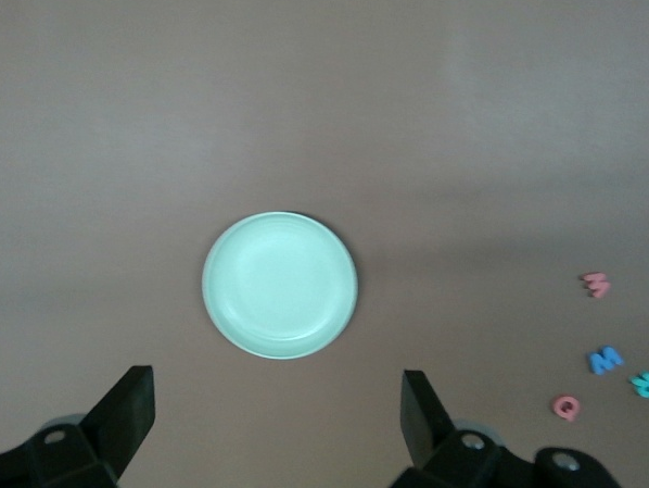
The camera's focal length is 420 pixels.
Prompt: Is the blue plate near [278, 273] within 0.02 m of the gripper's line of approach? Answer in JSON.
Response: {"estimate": false}

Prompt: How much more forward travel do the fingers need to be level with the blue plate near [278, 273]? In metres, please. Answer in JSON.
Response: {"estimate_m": 0.404}

